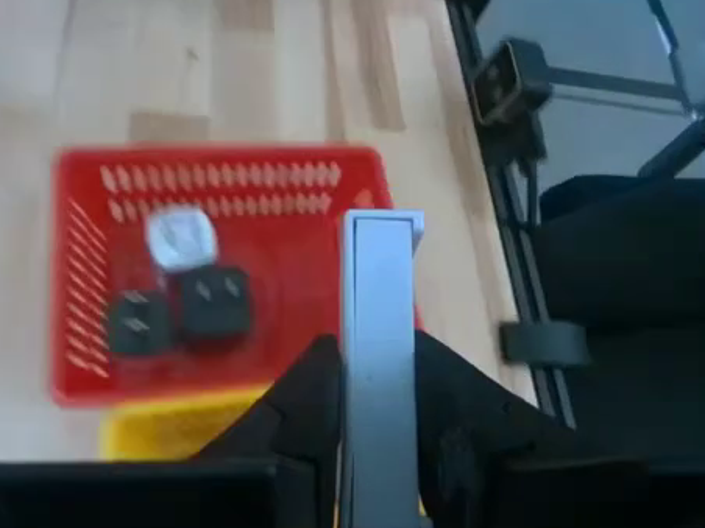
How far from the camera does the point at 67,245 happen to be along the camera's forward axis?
0.205m

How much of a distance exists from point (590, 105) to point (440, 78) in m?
1.662

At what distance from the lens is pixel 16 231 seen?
0.824 ft

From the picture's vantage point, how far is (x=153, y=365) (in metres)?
0.231

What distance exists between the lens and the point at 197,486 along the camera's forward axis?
34mm

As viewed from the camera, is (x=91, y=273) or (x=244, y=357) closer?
(x=91, y=273)

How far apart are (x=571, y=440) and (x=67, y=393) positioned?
0.179 meters

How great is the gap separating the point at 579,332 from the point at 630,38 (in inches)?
85.34

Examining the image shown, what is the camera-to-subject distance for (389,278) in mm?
98

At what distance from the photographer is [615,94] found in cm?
185.5

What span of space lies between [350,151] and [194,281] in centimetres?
10.1

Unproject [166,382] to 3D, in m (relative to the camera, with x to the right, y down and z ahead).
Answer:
(-0.087, 0.055, 0.230)

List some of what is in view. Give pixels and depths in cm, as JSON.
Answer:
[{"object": "silver-grey bar", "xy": [381, 366], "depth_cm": 9.2}]

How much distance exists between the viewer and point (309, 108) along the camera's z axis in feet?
1.092

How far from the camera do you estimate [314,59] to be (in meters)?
0.350

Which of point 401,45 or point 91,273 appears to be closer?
point 91,273

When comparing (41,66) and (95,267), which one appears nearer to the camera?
(95,267)

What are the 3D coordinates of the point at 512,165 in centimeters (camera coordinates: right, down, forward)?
(11.2, -6.9, 35.9)
